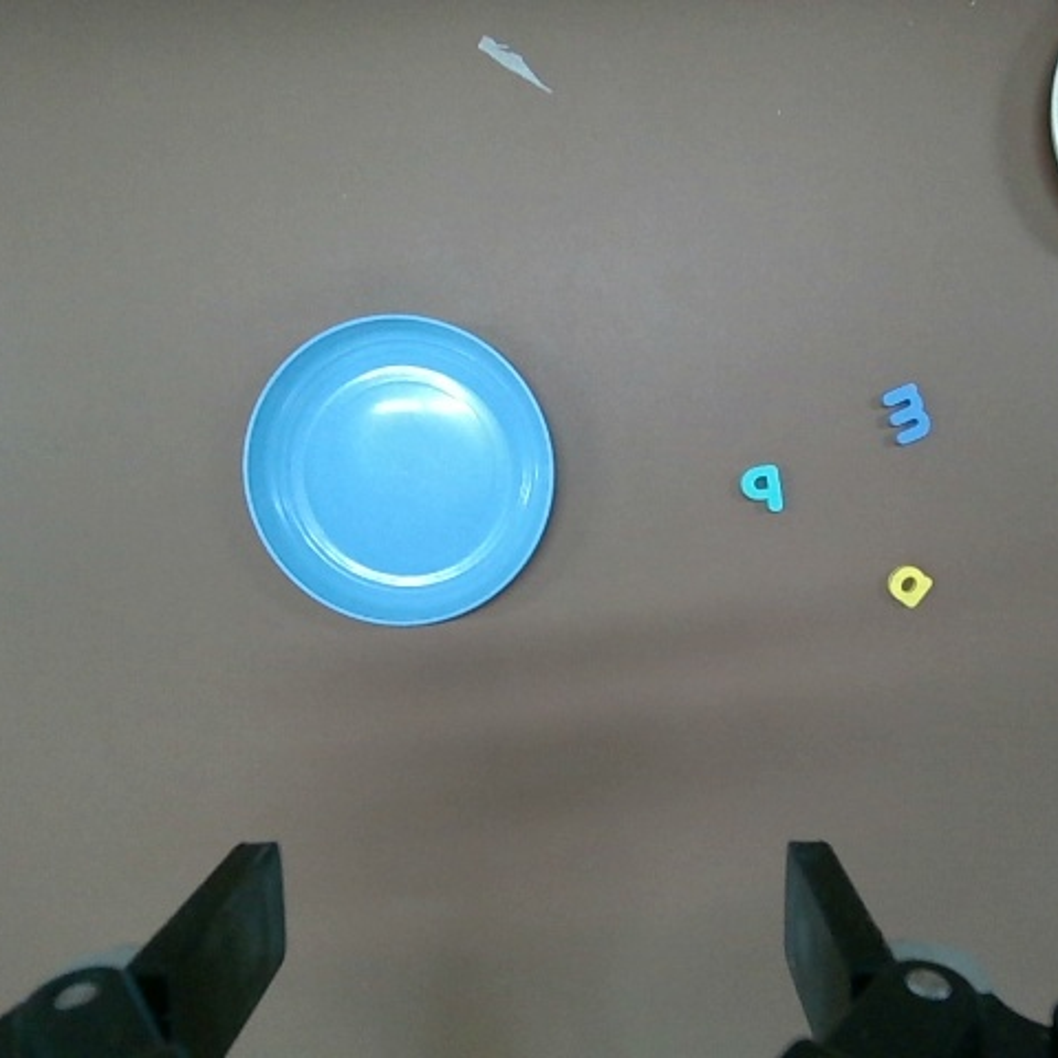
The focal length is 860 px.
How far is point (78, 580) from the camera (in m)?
0.569
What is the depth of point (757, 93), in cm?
54.5
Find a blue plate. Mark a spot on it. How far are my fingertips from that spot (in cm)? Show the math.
Where the fingertips would meet: pixel (537, 861), depth ≈ 16.4 cm
Blue plate: pixel (400, 457), depth ≈ 55.7 cm
Forward = object depth − fingertip depth = 55.7 − 16.4 = 39.3 cm
Right of the fingertips ≈ -11.4 cm
Down from the fingertips ≈ -11.5 cm
Straight-line distance = √(forward² + right² + down²) = √(39.3² + (-11.4)² + (-11.5)²) = 42.5 cm
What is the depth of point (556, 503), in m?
0.570
